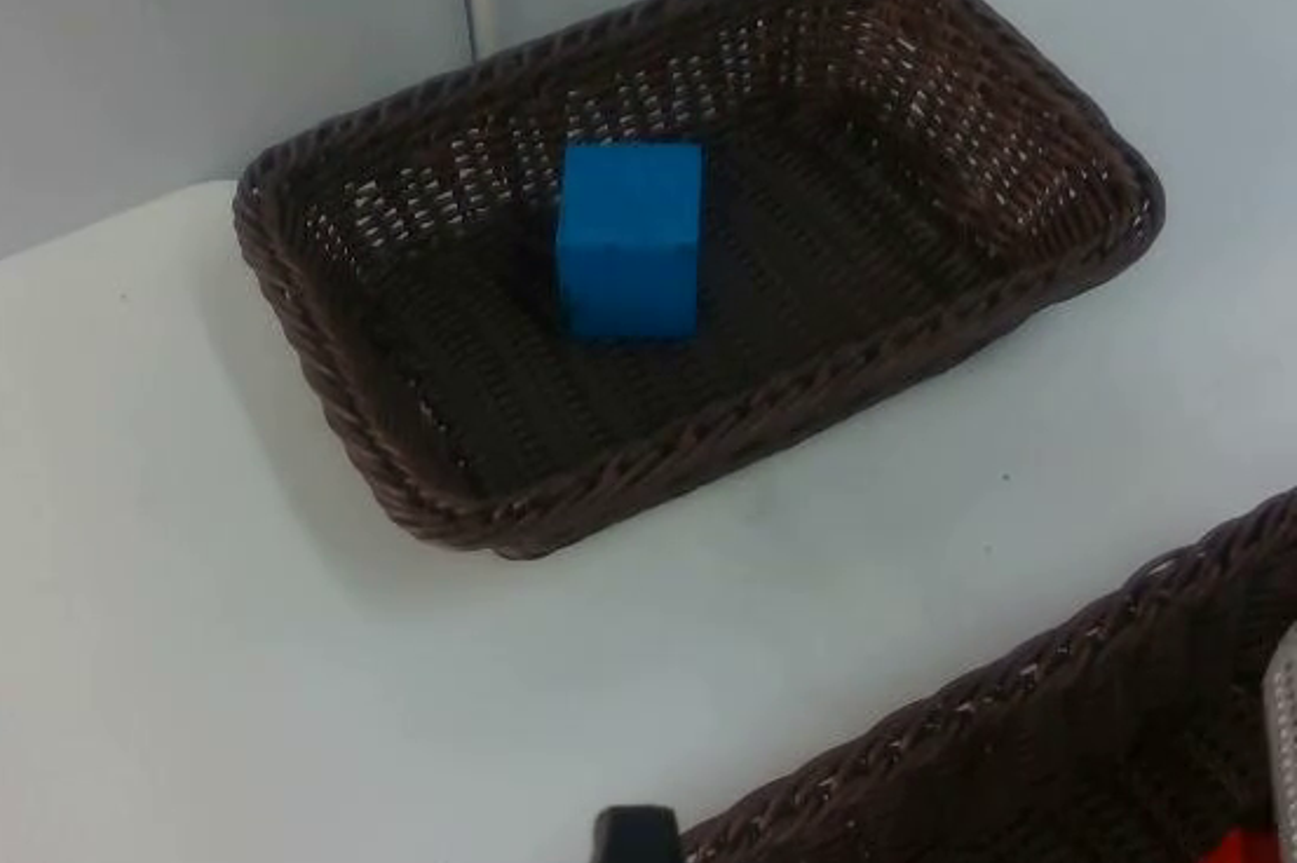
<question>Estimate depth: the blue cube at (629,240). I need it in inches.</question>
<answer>19.4 in</answer>
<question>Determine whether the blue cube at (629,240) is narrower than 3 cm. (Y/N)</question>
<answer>N</answer>
